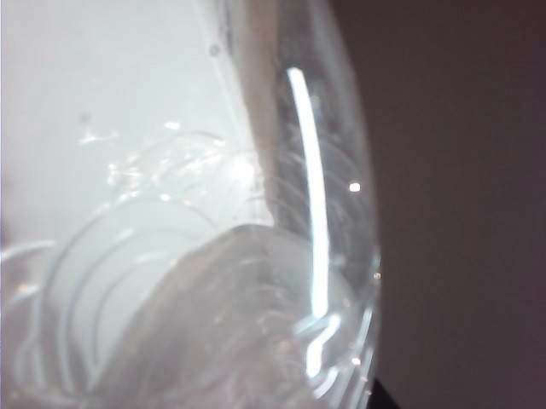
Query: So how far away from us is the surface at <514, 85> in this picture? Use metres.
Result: Approx. 0.357 m
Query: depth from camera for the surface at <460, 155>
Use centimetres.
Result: Approx. 38.0 cm
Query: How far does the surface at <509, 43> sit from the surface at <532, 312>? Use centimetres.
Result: Approx. 24.6 cm
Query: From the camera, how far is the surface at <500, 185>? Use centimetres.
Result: Approx. 36.6 cm
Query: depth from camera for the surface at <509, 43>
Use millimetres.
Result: Approx. 356 mm
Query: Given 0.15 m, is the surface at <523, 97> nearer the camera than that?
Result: No
